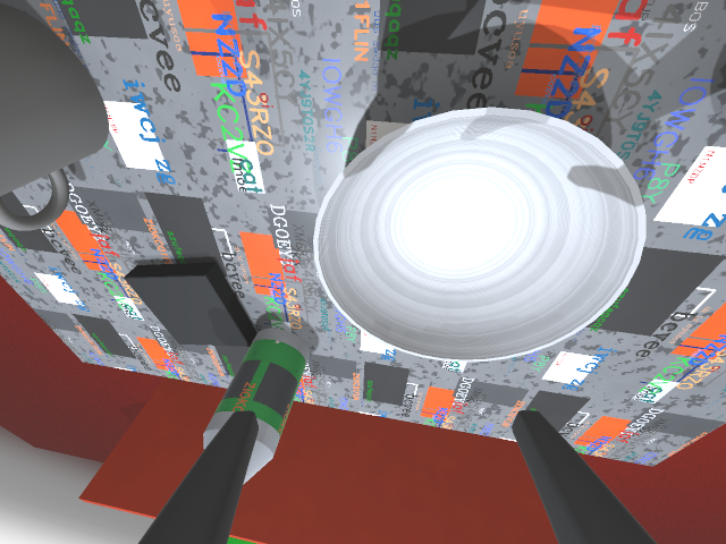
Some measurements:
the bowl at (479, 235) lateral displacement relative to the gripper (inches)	2.9 right
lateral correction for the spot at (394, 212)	right
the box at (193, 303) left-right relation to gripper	left
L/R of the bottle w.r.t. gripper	left
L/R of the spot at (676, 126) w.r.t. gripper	right
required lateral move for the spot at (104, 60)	left
